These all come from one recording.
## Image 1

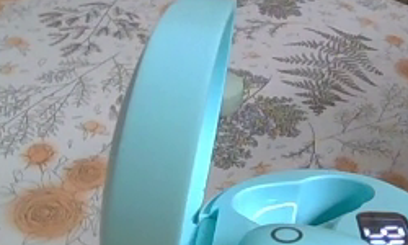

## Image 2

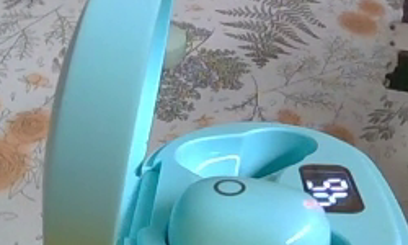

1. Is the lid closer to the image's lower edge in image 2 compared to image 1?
no
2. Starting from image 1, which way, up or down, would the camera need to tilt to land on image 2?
down
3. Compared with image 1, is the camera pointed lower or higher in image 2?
lower
